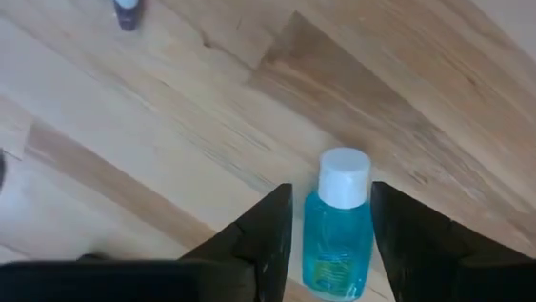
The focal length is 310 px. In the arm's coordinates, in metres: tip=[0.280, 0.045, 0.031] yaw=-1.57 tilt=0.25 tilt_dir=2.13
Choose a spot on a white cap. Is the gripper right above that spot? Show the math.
White cap: pixel (344, 178)
Where the gripper would land: (347, 136)
Error right in the image ≈ 0.001 m
Error up in the image ≈ -0.010 m
Image right, in the arm's axes = (cos(yaw), sin(yaw)) = (cos(-1.57), sin(-1.57)) = (0.001, -1.000)
Image up, in the arm's axes = (-sin(yaw), cos(yaw)) = (1.000, 0.001)
Move = error right × image right + error up × image up = 0.001 × (0.001, -1.000) + (-0.010) × (1.000, 0.001) = (-0.010, -0.001) m
Goal = tip + move = (0.280, 0.045) + (-0.010, -0.001) = (0.270, 0.044) m
Length of the move = √((-0.010)² + (-0.001)²) = 0.010 m
Lined up (within 0.02 m)? 0.010 < 0.02, so yes
